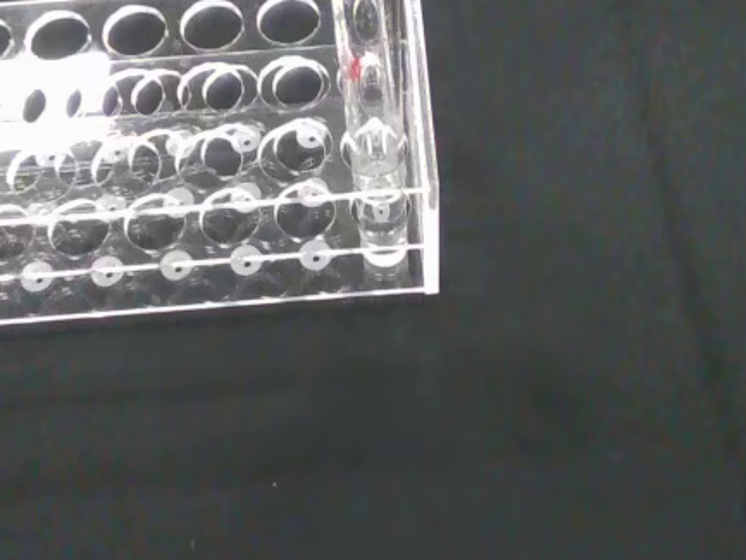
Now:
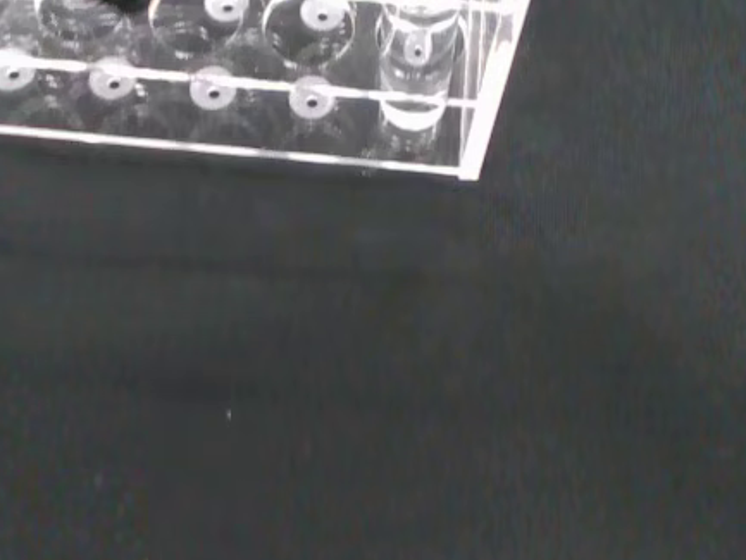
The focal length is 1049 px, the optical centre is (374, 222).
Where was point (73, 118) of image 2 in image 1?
[150, 296]
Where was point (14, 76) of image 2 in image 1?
[109, 275]
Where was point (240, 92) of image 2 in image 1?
[266, 262]
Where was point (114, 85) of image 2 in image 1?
[178, 269]
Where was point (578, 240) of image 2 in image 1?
[515, 323]
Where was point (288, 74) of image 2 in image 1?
[296, 246]
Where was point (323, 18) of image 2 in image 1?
[311, 196]
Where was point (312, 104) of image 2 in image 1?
[316, 259]
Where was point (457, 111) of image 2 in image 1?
[416, 251]
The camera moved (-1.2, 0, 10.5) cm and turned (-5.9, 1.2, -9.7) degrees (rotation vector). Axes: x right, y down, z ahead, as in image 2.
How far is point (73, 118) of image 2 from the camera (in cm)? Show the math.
Match in image 1: (150, 296)
Lens distortion: small
With the camera's turn undone = (150, 296) rotated by (5.9, -1.2, 9.7) degrees = (127, 148)
Parallax in x = 127 - 73 = 54 px
Pixels from centre = 127 - 374 = -247 px
Depth = (focal length * move right - pixels from centre * move ahead) / parallax = (1049 * (-1.2) - (-247) * 10.5) / 54 = (-1258.8 - (-2593.5)) / 54 = 1334.7 / 54 = 24.7 cm
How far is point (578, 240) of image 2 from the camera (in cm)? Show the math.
Match in image 1: (515, 323)
Lens distortion: small
With the camera's turn undone = (515, 323) rotated by (5.9, -1.2, 9.7) degrees = (482, 235)
Parallax in x = 482 - 578 = -96 px
Pixels from centre = 482 - 374 = 108 px
Depth = (focal length * move right - pixels from centre * move ahead) / parallax = (1049 * (-1.2) - 108 * 10.5) / (-96) = (-1258.8 - 1134) / (-96) = -2392.8 / (-96) = 24.9 cm
